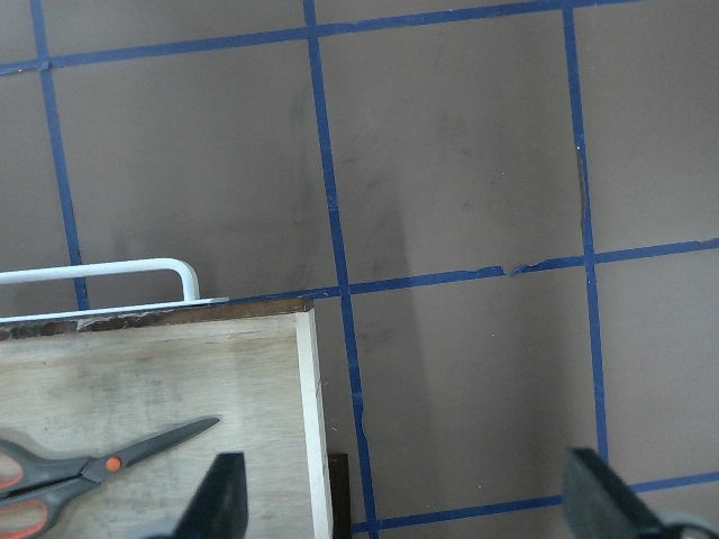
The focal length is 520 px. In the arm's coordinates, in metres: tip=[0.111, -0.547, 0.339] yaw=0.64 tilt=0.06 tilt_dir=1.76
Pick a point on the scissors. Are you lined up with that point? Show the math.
Scissors: at (46, 485)
Going straight down, the gripper lands at: (366, 316)
Offset right in the image ≈ -0.232 m
Offset up in the image ≈ -0.097 m
Image right, in the arm's axes = (cos(yaw), sin(yaw)) = (cos(0.64), sin(0.64)) = (0.802, 0.597)
Image up, in the arm's axes = (-sin(yaw), cos(yaw)) = (-0.597, 0.802)
Move = offset right · image right + offset up · image up = -0.232 · (0.802, 0.597) + (-0.097) · (-0.597, 0.802) = (-0.128, -0.216) m
Target = tip + move = (0.111, -0.547) + (-0.128, -0.216) = (-0.017, -0.763) m
Distance to move = √((-0.128)² + (-0.216)²) = 0.251 m
Lined up (within 0.02 m)? 0.251 ≥ 0.02, so no
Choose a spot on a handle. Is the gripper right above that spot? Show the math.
Handle: at (153, 264)
Going straight down, the gripper lands at: (366, 316)
Offset right in the image ≈ -0.146 m
Offset up in the image ≈ 0.058 m
Image right, in the arm's axes = (cos(yaw), sin(yaw)) = (cos(0.64), sin(0.64)) = (0.802, 0.597)
Image up, in the arm's axes = (-sin(yaw), cos(yaw)) = (-0.597, 0.802)
Move = offset right · image right + offset up · image up = -0.146 · (0.802, 0.597) + 0.058 · (-0.597, 0.802) = (-0.152, -0.041) m
Target = tip + move = (0.111, -0.547) + (-0.152, -0.041) = (-0.041, -0.588) m
Distance to move = √((-0.152)² + (-0.041)²) = 0.157 m
Lined up (within 0.02 m)? 0.157 ≥ 0.02, so no
